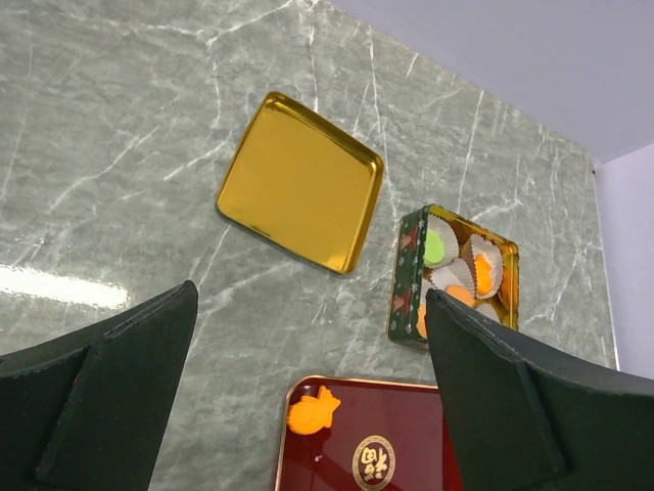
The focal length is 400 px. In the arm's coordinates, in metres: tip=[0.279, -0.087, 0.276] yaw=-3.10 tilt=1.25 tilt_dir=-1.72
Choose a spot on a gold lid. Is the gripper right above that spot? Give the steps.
Gold lid: at (302, 183)
Going straight down, the gripper lands at: (177, 343)
Offset right in the image ≈ 0.118 m
Offset up in the image ≈ 0.189 m
Image right, in the arm's axes = (cos(yaw), sin(yaw)) = (cos(-3.10), sin(-3.10)) = (-0.999, -0.042)
Image up, in the arm's axes = (-sin(yaw), cos(yaw)) = (0.042, -0.999)
Move = offset right × image right + offset up × image up = 0.118 × (-0.999, -0.042) + 0.189 × (0.042, -0.999) = (-0.110, -0.194) m
Target = tip + move = (0.279, -0.087) + (-0.110, -0.194) = (0.169, -0.281) m
Distance to move = √((-0.110)² + (-0.194)²) = 0.223 m
Lined up (within 0.02 m)? 0.223 ≥ 0.02, so no
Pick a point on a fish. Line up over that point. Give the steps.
Fish: at (310, 414)
Going straight down, the gripper lands at: (177, 343)
Offset right in the image ≈ 0.129 m
Offset up in the image ≈ -0.063 m
Image right, in the arm's axes = (cos(yaw), sin(yaw)) = (cos(-3.10), sin(-3.10)) = (-0.999, -0.042)
Image up, in the arm's axes = (-sin(yaw), cos(yaw)) = (0.042, -0.999)
Move = offset right × image right + offset up × image up = 0.129 × (-0.999, -0.042) + (-0.063) × (0.042, -0.999) = (-0.132, 0.058) m
Target = tip + move = (0.279, -0.087) + (-0.132, 0.058) = (0.147, -0.029) m
Distance to move = √((-0.132)² + 0.058²) = 0.144 m
Lined up already (within 0.02 m)? 0.144 ≥ 0.02, so no
